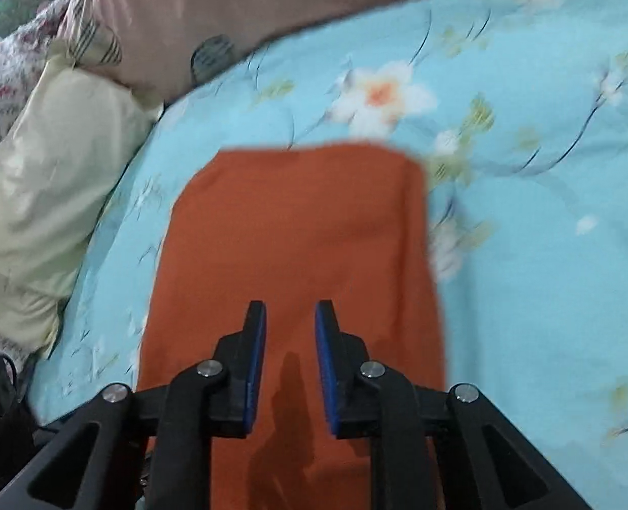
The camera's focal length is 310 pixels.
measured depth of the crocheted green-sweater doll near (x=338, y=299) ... not in this picture
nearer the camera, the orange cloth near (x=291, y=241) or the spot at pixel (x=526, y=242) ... the spot at pixel (x=526, y=242)
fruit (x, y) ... no fruit in view
